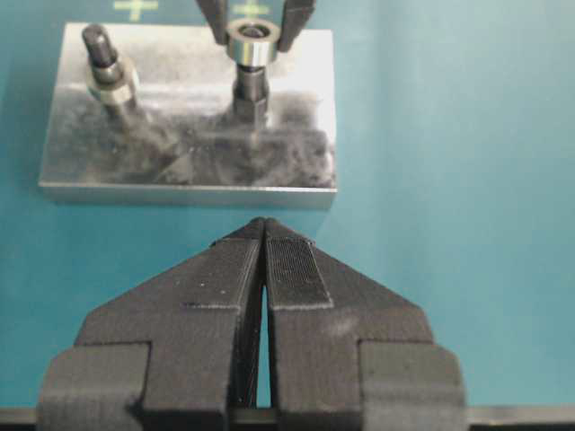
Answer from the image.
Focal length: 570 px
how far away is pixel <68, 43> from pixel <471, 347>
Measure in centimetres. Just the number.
27
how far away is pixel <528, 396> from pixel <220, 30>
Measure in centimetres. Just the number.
22
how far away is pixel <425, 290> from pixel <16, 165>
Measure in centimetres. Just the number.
23
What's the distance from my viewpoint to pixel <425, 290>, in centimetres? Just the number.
29
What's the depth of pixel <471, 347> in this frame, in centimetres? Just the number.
28
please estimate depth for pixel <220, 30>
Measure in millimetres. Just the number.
239
